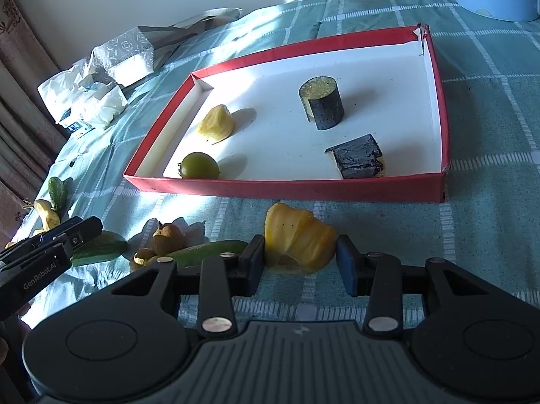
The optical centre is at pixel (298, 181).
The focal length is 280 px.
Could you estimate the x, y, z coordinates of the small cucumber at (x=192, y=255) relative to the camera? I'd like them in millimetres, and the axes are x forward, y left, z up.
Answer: (183, 75, -57)
